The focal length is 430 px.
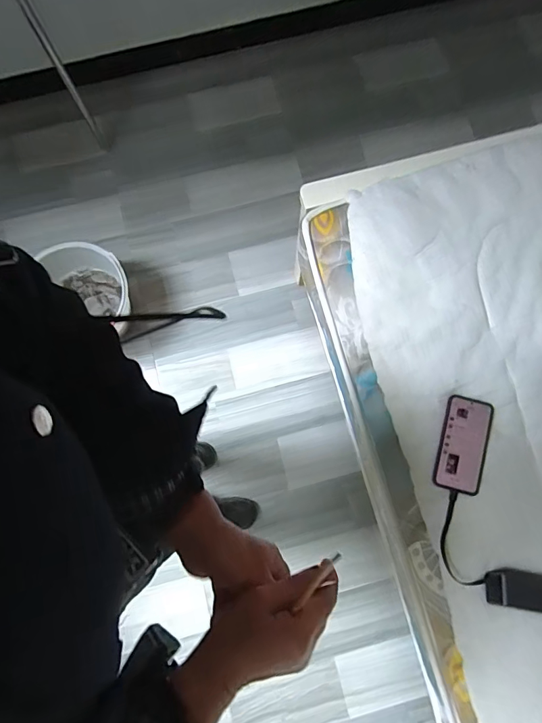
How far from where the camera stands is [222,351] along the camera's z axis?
1279 mm

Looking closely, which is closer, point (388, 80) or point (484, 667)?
point (484, 667)

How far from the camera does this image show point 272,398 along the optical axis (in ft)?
4.099

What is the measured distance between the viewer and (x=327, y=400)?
4.045 feet

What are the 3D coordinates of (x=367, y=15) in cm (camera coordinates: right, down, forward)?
(34.6, -123.4, 154.5)

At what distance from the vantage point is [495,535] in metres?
0.743

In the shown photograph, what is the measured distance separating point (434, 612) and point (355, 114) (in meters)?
1.513

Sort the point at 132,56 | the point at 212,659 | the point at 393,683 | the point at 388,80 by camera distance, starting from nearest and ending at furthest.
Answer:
the point at 212,659
the point at 393,683
the point at 132,56
the point at 388,80

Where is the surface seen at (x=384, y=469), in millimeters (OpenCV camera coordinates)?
(213, 204, 815)

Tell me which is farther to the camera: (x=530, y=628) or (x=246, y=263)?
(x=246, y=263)

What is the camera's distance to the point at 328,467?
3.990 ft

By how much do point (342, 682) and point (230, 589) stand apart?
1.019 metres

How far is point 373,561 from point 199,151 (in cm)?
136.0

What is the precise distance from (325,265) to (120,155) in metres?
0.943

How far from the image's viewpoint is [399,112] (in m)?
1.543

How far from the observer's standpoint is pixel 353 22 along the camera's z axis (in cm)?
154.5

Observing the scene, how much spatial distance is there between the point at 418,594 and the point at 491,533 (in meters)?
0.166

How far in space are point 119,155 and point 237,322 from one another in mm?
686

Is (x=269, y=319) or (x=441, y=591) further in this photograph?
(x=269, y=319)

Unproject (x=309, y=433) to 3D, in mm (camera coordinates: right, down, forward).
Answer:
(108, 204, 1229)

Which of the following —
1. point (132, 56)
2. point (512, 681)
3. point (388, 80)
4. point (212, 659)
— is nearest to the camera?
point (212, 659)

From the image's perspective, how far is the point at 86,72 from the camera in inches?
57.68

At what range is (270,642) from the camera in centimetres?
34.2
